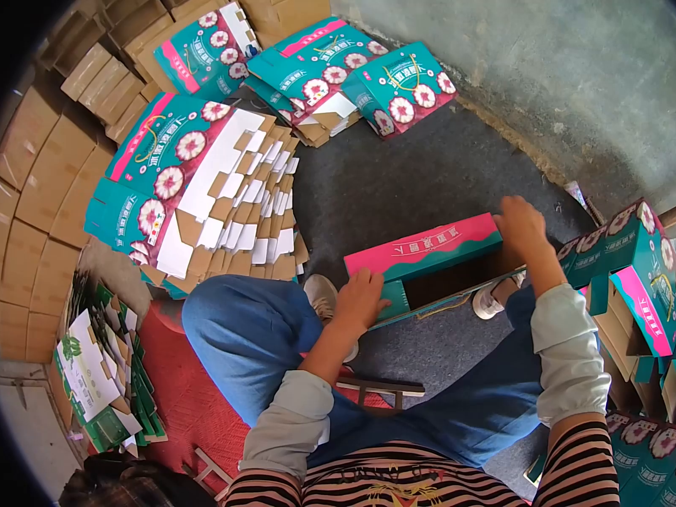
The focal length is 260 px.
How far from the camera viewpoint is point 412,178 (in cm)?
80.8

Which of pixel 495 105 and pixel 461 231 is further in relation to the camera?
pixel 495 105

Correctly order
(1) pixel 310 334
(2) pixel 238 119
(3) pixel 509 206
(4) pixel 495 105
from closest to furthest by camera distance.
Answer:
(3) pixel 509 206 → (1) pixel 310 334 → (2) pixel 238 119 → (4) pixel 495 105

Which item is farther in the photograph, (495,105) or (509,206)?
(495,105)

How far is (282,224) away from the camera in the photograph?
0.71 meters

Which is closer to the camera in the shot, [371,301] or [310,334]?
[371,301]

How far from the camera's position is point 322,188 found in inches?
32.83

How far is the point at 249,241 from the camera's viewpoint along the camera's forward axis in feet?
2.06

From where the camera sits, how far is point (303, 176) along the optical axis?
859 mm

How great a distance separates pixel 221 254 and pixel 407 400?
0.63 metres

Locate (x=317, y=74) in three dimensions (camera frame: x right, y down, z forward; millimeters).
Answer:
(-95, -638, 768)

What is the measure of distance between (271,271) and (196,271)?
0.660 feet

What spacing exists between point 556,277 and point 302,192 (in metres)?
0.76

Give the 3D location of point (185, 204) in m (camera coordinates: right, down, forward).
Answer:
(-0.379, -0.122, 0.553)

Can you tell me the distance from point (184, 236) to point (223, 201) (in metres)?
0.13

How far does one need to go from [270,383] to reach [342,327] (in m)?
0.14

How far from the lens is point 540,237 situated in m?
0.29

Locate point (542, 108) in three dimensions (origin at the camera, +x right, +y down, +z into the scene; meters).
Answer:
(0.686, -0.527, 0.589)

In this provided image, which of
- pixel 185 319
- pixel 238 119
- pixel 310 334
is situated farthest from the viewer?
pixel 238 119

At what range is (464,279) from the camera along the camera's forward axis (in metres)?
0.71

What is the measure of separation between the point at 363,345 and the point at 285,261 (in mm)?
316

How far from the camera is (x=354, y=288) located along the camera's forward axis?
427 mm

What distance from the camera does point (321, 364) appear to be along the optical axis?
0.34 meters
